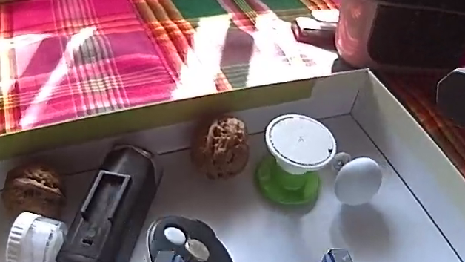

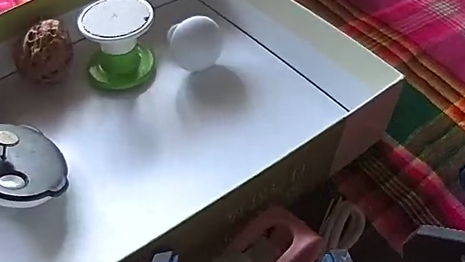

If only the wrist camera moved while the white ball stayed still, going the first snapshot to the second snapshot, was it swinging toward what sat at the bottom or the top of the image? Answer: the bottom
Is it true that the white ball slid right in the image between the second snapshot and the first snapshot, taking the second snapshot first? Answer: yes
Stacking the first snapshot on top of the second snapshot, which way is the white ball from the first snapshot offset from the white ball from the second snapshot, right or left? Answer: right
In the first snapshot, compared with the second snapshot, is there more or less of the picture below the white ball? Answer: less
